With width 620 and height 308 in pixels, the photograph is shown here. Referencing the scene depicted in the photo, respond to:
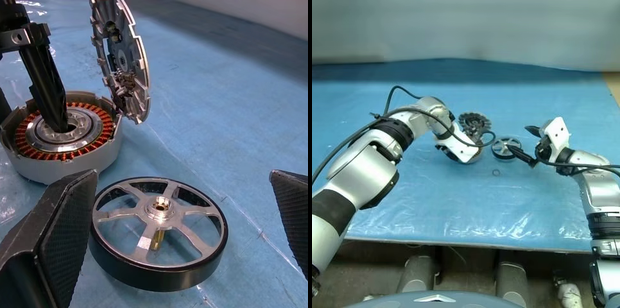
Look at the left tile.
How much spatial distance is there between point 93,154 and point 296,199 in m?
0.14

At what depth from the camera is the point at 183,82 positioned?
1.212 feet

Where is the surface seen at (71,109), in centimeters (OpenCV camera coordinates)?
(-7.3, -3.9, 22.4)

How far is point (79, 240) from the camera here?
0.267 feet

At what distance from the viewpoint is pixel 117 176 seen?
0.724 ft

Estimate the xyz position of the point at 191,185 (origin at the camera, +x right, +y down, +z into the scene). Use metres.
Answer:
(0.032, 0.027, 0.216)

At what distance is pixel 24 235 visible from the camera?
2.48 inches

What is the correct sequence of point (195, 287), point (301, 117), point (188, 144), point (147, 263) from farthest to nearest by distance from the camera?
point (301, 117) → point (188, 144) → point (195, 287) → point (147, 263)

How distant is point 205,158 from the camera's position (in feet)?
0.81

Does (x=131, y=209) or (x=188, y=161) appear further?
(x=188, y=161)

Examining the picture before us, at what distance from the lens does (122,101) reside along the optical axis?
19.7 centimetres

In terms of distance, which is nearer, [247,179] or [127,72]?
[127,72]

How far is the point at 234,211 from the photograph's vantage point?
20.1cm

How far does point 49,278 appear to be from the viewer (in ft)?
0.20

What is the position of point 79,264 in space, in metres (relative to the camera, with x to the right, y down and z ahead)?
(-0.024, 0.036, 0.081)

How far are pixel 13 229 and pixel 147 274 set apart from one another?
81 mm

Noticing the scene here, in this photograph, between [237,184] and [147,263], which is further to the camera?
[237,184]

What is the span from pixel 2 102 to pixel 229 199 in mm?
201

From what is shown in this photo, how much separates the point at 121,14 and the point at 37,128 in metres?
0.11

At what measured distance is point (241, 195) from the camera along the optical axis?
0.21 meters

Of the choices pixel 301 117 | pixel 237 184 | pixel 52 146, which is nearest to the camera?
pixel 52 146

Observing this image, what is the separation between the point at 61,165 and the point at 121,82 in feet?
0.25

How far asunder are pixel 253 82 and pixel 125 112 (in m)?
0.26
